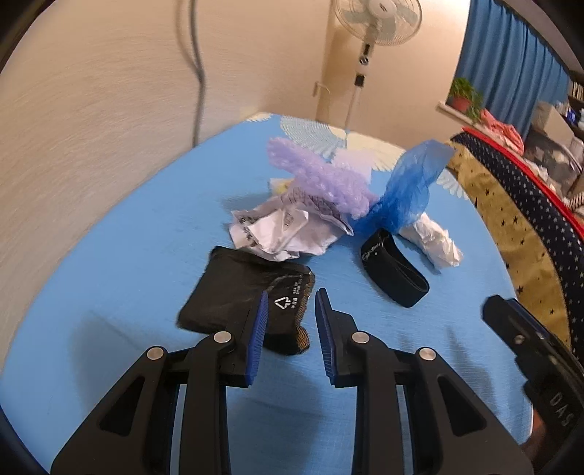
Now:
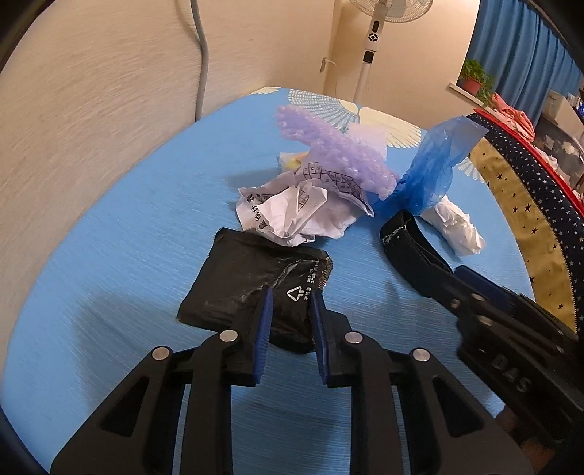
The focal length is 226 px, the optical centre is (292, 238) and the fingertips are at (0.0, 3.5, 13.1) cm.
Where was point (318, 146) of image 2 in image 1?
[300, 174]
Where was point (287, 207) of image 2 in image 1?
[274, 228]
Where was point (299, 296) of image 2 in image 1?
[287, 305]
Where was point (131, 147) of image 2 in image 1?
[134, 169]
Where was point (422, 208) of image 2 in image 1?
[398, 226]
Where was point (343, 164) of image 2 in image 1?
[321, 189]
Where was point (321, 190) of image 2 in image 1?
[302, 212]
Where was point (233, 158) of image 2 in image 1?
[228, 182]
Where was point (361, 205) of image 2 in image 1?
[341, 225]
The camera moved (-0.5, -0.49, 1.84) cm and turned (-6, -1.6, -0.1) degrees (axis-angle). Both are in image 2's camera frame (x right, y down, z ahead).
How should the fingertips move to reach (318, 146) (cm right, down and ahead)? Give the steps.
Match in image 1: (300, 174)
Lens distortion: too large to triangulate
Estimated depth ≈ 11.9 cm
Right of the camera ≈ 1.5 cm
Down from the camera ≈ -5.2 cm
From the fingertips = (right, down, depth) - fingertips = (1.5, -5.2, 11.9) - (0.0, 3.5, 13.1) = (1.5, -8.7, -1.2) cm
Is that point where the fingertips would close? no
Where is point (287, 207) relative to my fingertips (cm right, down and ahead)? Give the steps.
Match in image 1: (274, 228)
Lens distortion: small
Corrected for the turn = (274, 228) rotated by (6, 1.6, 0.1) degrees = (280, 204)
Shift in x = 280 - 287 = -7 px, too small to triangulate
Estimated depth ≈ 13.3 cm
Right of the camera = (x - centre x) × depth / focal length = (287 - 292) × 13.3 / 226 = -0.3 cm
Down from the camera = (y - centre y) × depth / focal length = (207 - 238) × 13.3 / 226 = -1.8 cm
From the fingertips = (right, down, depth) - fingertips = (-0.3, -1.8, 13.3) - (0.0, 3.5, 13.1) = (-0.3, -5.3, 0.2) cm
Is that point where the fingertips would close? no
